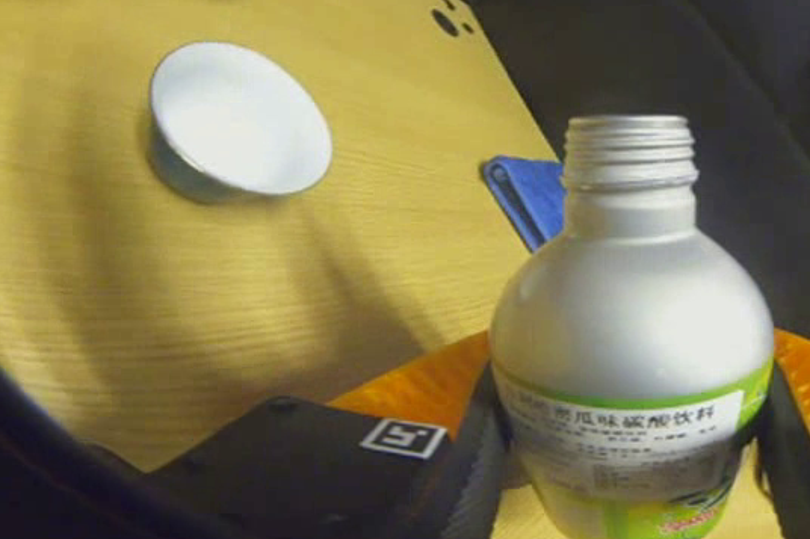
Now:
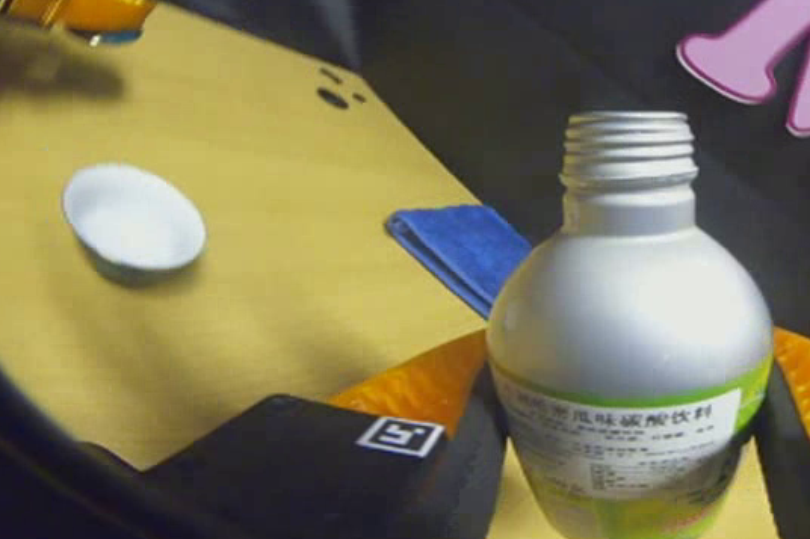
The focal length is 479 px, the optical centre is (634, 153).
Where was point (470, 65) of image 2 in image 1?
[603, 24]
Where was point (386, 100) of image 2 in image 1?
[490, 38]
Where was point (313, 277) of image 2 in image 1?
[410, 219]
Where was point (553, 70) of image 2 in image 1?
[689, 50]
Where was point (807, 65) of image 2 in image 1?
out of view
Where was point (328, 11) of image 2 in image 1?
out of view
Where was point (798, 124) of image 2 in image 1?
out of view
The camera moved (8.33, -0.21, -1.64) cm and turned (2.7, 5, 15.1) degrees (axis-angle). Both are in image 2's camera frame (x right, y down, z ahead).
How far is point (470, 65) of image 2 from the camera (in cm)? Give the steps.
In image 1: (603, 24)
Lens distortion: too large to triangulate
Depth by eye ≈ 58.9 cm
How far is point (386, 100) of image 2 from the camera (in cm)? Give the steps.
In image 1: (490, 38)
Lens distortion: too large to triangulate
Depth by eye ≈ 62.2 cm
